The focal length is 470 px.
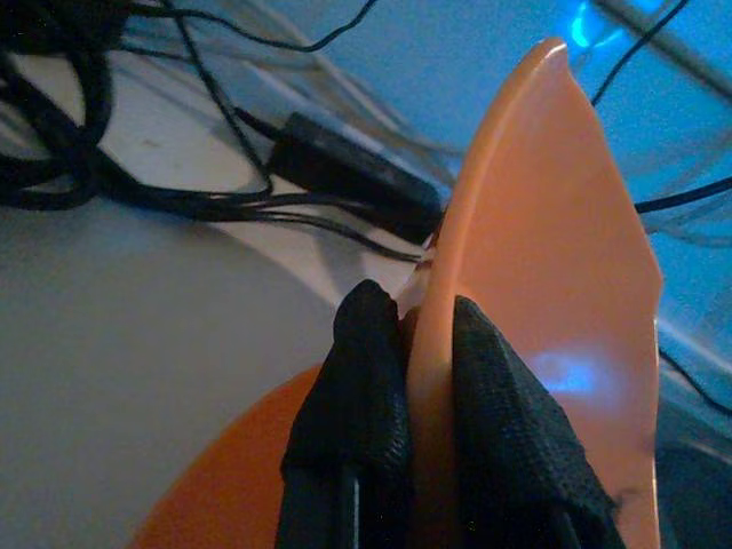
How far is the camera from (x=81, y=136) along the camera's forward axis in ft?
0.717

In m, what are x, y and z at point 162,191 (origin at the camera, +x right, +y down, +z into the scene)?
(-0.106, -0.046, 0.240)

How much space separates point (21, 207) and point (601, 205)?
234 millimetres

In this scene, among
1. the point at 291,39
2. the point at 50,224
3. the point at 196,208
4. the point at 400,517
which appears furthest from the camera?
the point at 291,39

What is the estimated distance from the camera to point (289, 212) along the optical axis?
1.010 ft

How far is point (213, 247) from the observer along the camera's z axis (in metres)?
0.244

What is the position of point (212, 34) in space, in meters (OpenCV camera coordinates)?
(-0.116, -0.184, 0.345)

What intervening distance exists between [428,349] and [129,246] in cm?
18.8

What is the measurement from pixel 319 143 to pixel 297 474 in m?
0.307

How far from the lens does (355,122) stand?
37.0cm

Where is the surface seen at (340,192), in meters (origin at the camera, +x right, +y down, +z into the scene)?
(-0.021, -0.066, 0.351)

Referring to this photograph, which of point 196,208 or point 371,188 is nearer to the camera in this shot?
point 196,208

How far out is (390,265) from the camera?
327 mm

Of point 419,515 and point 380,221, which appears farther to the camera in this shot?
point 380,221

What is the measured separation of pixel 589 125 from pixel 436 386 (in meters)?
0.119

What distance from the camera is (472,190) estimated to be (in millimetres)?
83

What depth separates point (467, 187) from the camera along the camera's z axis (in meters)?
0.082

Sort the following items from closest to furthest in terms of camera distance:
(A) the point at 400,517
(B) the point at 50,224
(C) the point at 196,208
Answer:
1. (A) the point at 400,517
2. (B) the point at 50,224
3. (C) the point at 196,208

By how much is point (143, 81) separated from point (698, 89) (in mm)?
379

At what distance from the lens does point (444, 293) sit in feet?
0.246

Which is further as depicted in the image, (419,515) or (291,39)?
(291,39)

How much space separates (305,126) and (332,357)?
30.7cm

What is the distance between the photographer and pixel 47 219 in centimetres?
20.1
